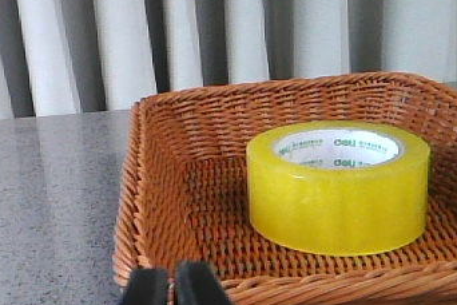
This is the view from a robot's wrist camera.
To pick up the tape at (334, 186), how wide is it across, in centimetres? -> 10.6
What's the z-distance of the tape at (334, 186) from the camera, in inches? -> 14.6
